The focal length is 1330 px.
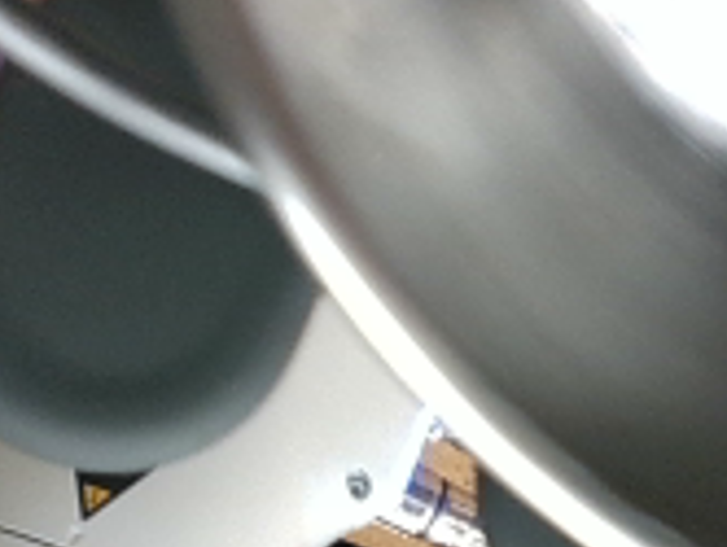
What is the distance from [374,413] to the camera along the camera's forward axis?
387mm

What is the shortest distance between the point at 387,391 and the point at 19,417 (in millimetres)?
264

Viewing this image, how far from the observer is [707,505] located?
9.7cm

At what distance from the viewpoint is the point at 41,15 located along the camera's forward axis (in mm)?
113

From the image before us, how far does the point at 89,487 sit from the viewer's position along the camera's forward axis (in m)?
0.337

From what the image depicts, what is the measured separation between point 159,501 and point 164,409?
215mm

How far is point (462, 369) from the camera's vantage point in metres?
0.089

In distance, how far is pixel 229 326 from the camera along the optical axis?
0.442ft

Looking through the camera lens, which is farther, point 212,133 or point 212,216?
point 212,216

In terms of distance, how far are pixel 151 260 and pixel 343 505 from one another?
254mm

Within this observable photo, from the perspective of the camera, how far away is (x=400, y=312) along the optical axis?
8.8 cm

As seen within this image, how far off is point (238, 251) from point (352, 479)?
0.252m

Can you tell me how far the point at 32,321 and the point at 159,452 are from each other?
1.8 cm

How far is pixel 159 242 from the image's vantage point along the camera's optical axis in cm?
13.7

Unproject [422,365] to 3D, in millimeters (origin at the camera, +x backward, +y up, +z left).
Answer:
(-88, -6, -4)

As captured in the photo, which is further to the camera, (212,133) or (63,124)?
(63,124)

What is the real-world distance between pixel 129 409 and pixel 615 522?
5.8 centimetres

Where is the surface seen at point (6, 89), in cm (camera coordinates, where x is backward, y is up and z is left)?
(-14.0, 1.8, 3.6)

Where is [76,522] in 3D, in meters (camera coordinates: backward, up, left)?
(-0.333, -0.062, 0.071)

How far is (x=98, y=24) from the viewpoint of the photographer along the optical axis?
14.3 centimetres
